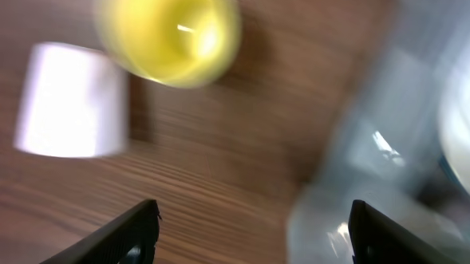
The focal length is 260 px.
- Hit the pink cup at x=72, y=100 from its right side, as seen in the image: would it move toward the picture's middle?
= no
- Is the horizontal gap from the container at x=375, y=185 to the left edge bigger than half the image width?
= yes
